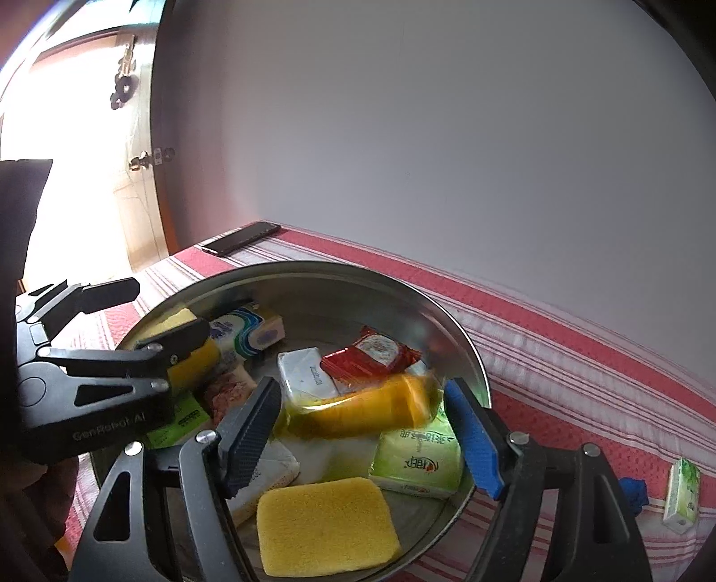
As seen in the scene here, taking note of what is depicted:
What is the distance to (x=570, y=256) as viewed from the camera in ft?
0.97

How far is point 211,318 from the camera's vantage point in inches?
9.22

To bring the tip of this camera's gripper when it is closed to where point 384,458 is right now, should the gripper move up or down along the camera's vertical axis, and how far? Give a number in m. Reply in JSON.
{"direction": "down", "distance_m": 0.052}

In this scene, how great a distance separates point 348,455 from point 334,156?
43.9 centimetres

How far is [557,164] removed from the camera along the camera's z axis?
25.0 cm

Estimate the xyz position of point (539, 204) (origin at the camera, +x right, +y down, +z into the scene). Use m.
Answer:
(0.237, -0.138, 0.292)

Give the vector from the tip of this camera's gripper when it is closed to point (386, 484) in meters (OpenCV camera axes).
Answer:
(0.014, 0.067, 0.008)

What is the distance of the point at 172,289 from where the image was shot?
33.6cm

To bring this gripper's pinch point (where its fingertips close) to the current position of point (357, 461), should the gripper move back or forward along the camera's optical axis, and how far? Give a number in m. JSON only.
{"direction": "forward", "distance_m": 0.035}

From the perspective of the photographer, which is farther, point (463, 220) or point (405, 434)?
point (463, 220)

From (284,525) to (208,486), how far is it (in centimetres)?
7.6

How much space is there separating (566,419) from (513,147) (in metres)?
0.32

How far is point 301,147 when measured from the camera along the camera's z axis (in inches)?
17.38

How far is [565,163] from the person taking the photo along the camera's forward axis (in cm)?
24.2

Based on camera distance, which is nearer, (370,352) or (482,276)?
(370,352)

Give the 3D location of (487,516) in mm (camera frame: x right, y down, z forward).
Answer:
(82, 135, 126)

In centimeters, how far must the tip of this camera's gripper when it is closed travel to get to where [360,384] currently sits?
5.8

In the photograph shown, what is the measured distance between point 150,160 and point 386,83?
2.412ft

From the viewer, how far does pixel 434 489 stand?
12.8cm

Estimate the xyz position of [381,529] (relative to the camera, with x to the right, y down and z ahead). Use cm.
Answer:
(1.0, 10.9, 10.2)

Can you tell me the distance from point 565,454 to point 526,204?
343 mm

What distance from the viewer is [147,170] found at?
23.31 inches

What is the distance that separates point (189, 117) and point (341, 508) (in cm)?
96.0

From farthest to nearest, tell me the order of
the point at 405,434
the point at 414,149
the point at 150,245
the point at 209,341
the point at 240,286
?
the point at 150,245
the point at 414,149
the point at 240,286
the point at 209,341
the point at 405,434

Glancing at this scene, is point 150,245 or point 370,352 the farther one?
point 150,245

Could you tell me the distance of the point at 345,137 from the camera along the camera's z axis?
391 mm

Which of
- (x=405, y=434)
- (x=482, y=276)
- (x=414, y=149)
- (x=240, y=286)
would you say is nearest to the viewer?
(x=405, y=434)
